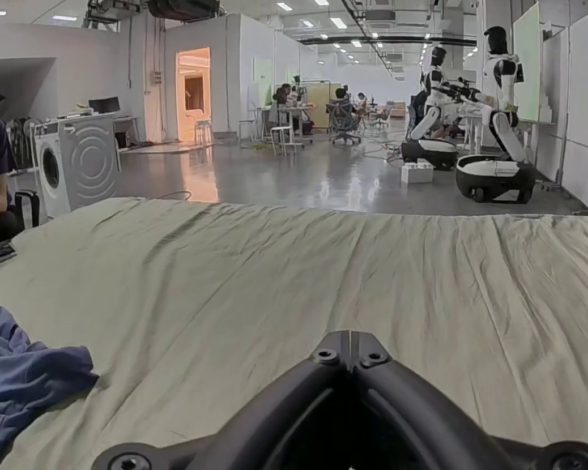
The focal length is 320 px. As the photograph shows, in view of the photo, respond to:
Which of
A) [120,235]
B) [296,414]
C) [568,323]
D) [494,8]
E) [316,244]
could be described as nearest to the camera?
[296,414]

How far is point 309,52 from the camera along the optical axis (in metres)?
6.46

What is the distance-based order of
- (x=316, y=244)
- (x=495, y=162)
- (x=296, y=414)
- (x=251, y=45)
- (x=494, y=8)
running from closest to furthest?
1. (x=296, y=414)
2. (x=316, y=244)
3. (x=495, y=162)
4. (x=494, y=8)
5. (x=251, y=45)

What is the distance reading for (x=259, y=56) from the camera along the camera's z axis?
670.5 cm

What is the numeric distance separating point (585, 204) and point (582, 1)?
5935 millimetres

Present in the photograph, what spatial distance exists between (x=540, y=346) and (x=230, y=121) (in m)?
7.27

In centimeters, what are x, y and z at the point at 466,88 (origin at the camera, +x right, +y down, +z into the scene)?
(133.1, -114.4, 208.5)

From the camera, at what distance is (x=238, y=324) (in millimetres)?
495

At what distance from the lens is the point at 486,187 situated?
7.596 feet

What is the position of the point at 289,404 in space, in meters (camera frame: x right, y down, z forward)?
(-0.003, 0.043, 0.076)

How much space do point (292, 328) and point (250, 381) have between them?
0.12m

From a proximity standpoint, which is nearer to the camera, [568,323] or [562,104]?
[568,323]

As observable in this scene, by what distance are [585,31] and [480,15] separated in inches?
135.75

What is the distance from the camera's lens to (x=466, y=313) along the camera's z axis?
46.0 cm

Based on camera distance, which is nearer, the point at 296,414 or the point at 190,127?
the point at 296,414

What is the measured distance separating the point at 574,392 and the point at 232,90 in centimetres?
740.2

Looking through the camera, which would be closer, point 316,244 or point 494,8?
point 316,244

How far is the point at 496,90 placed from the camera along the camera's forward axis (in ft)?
6.82

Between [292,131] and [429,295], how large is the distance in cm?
537.0

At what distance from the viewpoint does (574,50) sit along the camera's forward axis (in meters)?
1.87

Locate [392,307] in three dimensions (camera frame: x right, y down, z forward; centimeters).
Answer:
(15.7, 12.1, 50.4)

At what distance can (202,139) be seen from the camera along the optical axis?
263.34 inches

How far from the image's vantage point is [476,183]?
7.756ft
